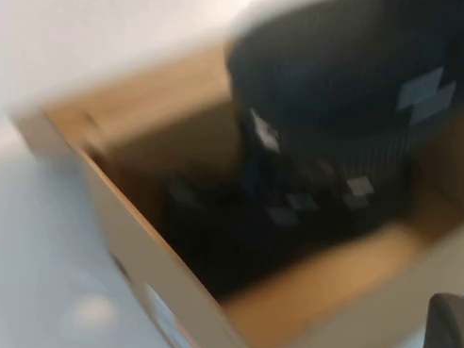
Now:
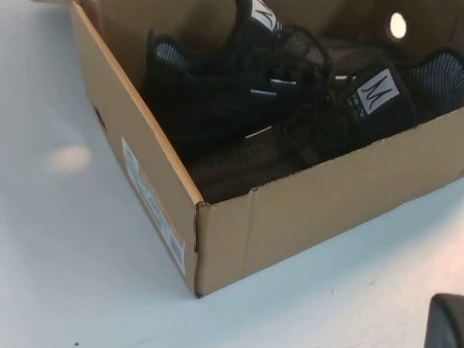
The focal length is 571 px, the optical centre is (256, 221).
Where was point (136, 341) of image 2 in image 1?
out of view
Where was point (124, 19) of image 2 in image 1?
[136, 163]
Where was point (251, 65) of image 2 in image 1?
[267, 192]
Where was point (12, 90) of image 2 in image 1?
[27, 242]
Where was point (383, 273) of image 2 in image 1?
out of view
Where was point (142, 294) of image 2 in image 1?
out of view
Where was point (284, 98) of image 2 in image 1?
[304, 220]
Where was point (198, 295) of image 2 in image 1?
out of view
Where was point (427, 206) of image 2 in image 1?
out of view
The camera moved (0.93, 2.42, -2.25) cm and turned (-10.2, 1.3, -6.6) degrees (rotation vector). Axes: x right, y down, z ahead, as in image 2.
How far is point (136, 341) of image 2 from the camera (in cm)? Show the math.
Match in image 1: out of view, so can't triangulate
Depth ≈ 41.1 cm
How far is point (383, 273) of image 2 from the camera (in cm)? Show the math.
Match in image 1: out of view, so can't triangulate
Depth ≈ 46.2 cm
